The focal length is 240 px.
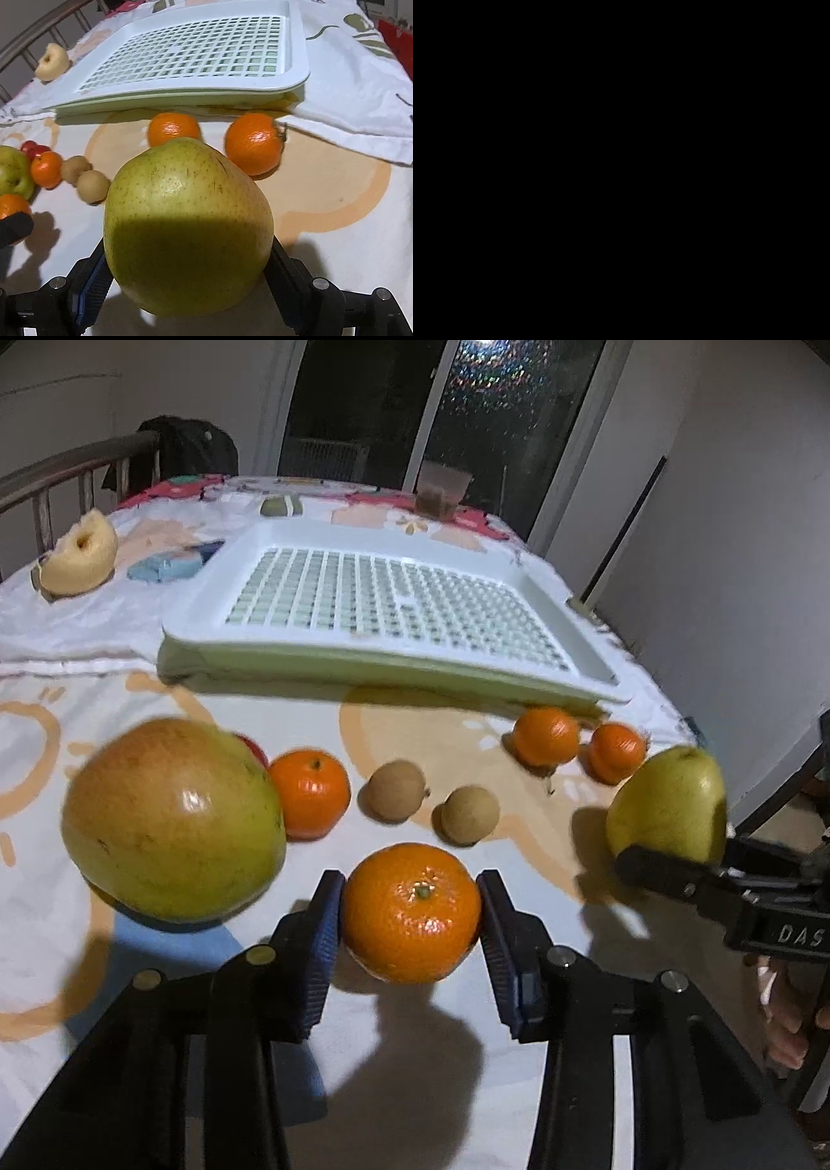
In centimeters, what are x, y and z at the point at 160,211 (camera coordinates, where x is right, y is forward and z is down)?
(-1.4, 6.8, 1.3)

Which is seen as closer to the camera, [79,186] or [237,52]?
[79,186]

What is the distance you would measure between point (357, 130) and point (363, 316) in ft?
0.433

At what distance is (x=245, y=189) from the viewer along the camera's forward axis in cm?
8.1

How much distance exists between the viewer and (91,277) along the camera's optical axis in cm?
7.3

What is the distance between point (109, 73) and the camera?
0.933 ft

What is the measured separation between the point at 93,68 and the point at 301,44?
0.981 feet

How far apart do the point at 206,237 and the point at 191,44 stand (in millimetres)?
272

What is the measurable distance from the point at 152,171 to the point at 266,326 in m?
0.096

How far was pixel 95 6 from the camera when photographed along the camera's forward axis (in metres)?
0.748

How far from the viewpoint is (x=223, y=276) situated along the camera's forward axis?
73mm

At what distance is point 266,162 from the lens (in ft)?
0.443

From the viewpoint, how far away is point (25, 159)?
0.185 metres

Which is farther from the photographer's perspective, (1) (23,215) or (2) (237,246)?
(1) (23,215)

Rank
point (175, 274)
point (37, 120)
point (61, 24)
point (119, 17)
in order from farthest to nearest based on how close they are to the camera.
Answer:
point (61, 24) → point (119, 17) → point (37, 120) → point (175, 274)

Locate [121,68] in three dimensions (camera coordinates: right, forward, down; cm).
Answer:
(-11.1, 28.3, -13.5)

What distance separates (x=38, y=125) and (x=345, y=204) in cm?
39.4

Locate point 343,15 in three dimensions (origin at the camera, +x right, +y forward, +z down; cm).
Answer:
(22.8, 27.4, -24.6)

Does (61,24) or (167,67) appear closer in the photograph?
(167,67)

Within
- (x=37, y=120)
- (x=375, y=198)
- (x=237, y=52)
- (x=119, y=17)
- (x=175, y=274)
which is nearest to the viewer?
(x=175, y=274)

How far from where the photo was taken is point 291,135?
0.164 m

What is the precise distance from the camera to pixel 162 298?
72mm

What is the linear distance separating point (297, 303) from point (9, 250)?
0.248 m
